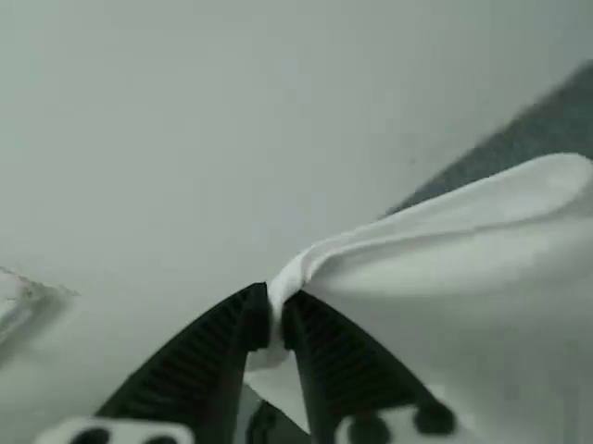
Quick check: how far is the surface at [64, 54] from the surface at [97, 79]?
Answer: roughly 3.4 cm
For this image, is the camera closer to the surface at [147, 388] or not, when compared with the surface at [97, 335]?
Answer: yes
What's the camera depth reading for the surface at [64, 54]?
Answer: roughly 38.8 cm
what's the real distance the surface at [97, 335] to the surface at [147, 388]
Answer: roughly 58.0 cm
